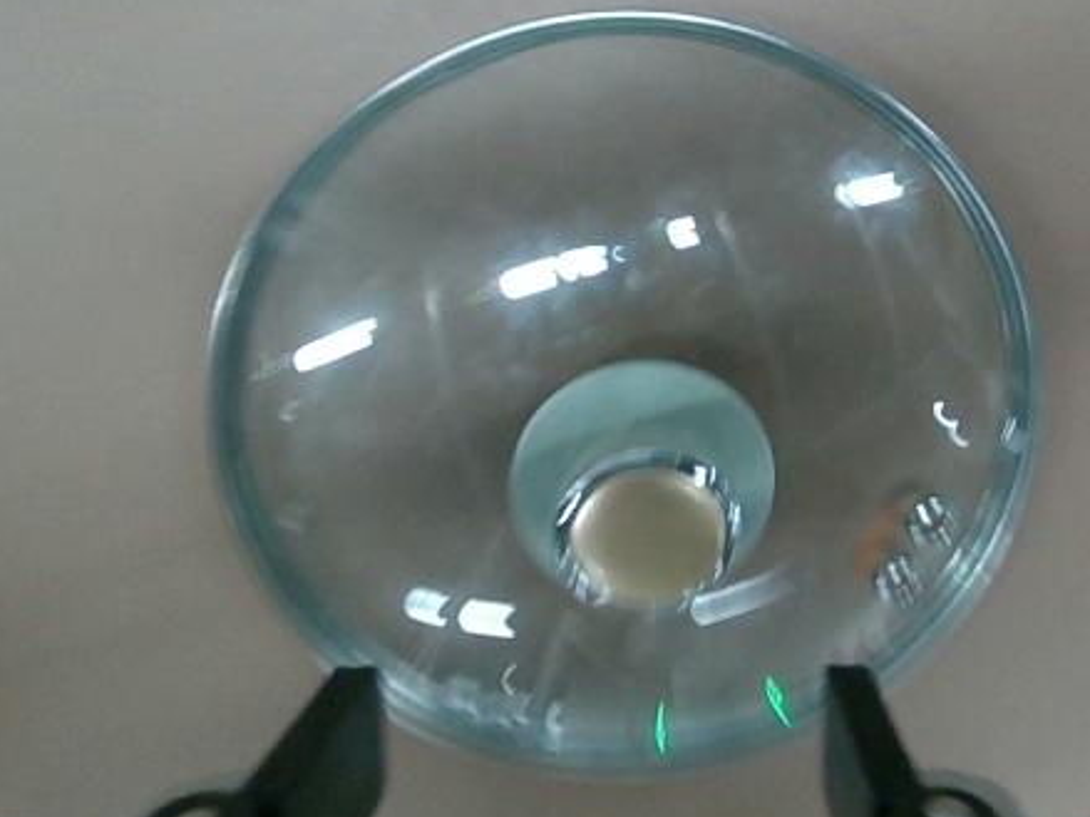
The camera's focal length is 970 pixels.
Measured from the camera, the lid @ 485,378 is 27.8 cm away.
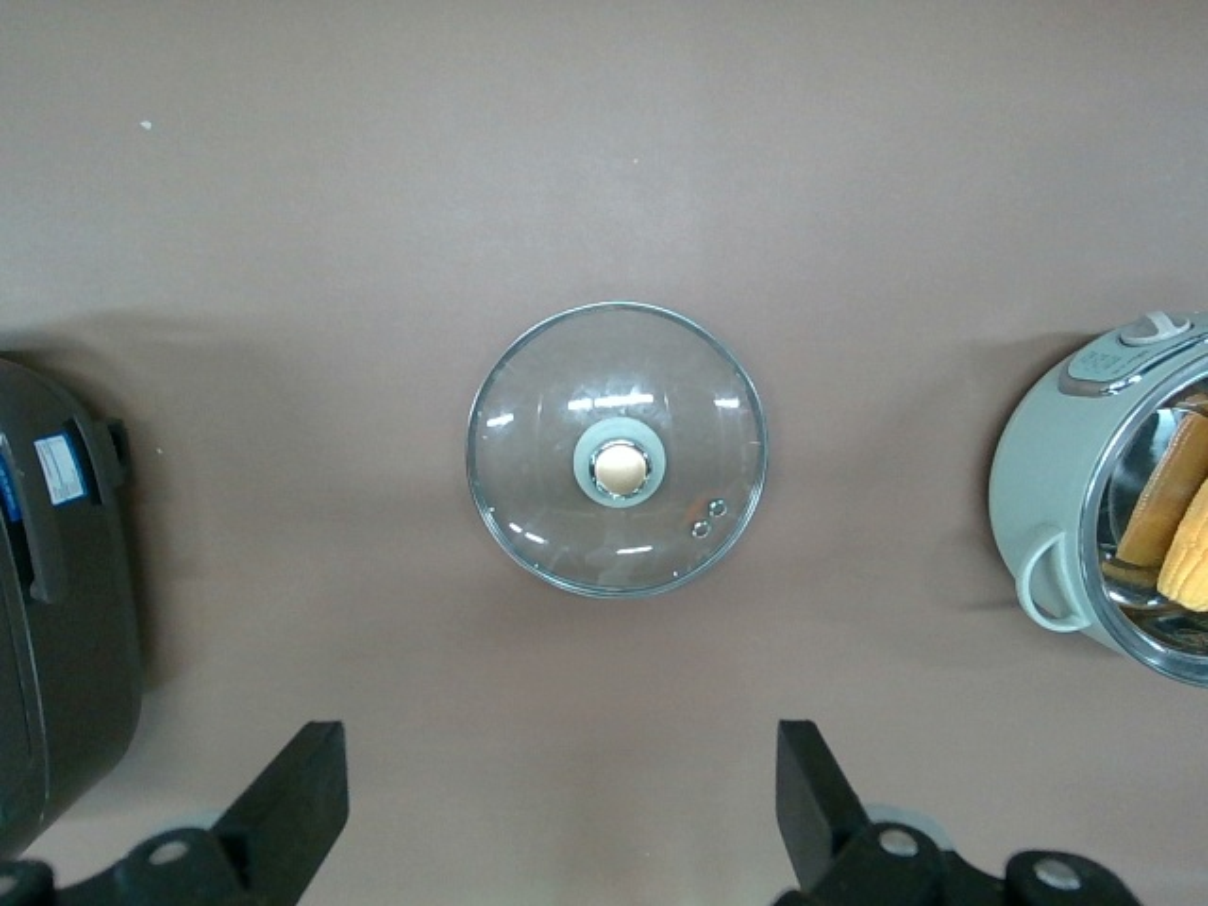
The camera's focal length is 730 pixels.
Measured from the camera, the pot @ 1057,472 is 49.0 cm away.
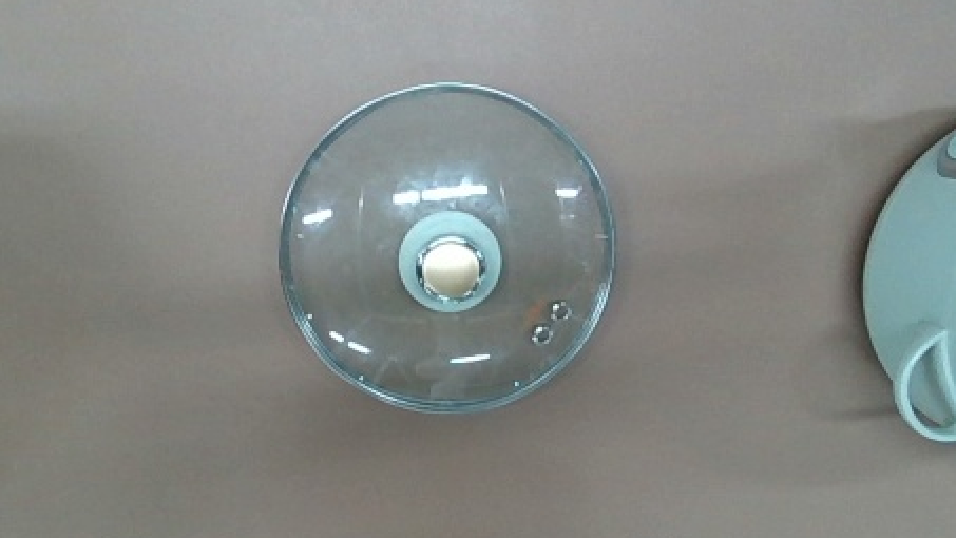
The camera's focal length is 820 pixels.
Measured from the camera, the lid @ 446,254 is 53.1 cm away.
